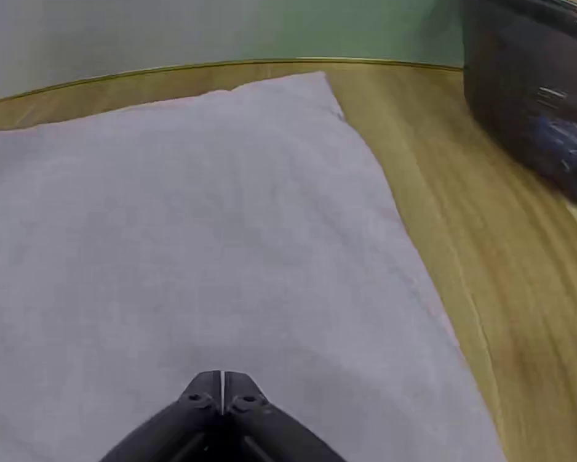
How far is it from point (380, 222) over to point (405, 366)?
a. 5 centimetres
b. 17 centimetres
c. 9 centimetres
c.
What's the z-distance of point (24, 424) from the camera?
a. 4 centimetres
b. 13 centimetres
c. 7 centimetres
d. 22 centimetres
b.
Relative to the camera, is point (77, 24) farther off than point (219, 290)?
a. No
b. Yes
b.
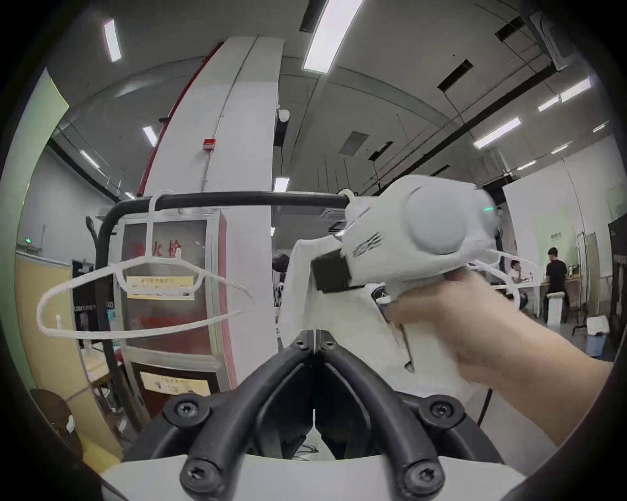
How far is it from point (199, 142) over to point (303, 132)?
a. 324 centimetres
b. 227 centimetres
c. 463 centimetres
a.
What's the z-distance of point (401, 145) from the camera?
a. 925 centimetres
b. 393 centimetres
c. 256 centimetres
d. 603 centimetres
b.
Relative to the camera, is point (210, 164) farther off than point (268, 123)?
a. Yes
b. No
b.
